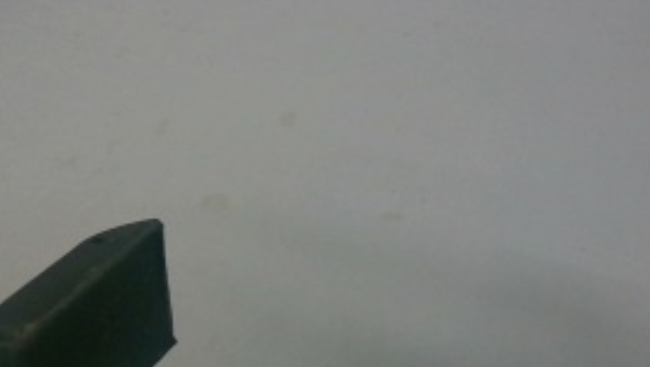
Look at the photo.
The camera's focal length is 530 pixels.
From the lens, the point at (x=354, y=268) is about 15.3 centimeters away.
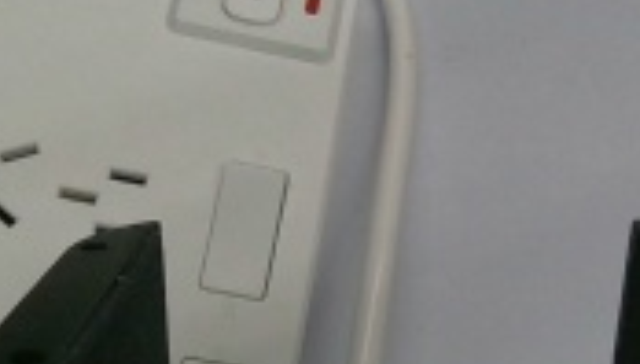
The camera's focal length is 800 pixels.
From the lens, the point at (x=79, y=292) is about 8.7 centimeters away.
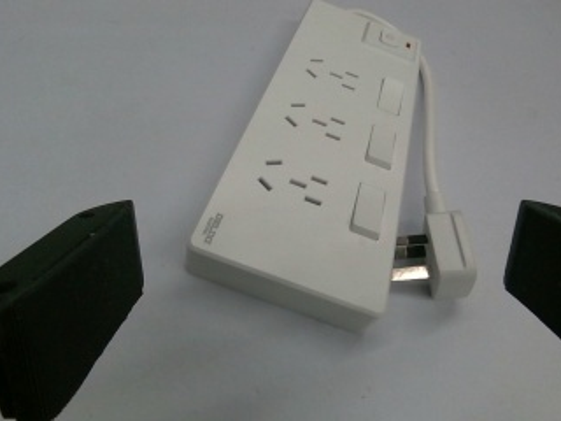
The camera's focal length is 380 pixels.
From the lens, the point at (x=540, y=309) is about 8.2 centimeters away.
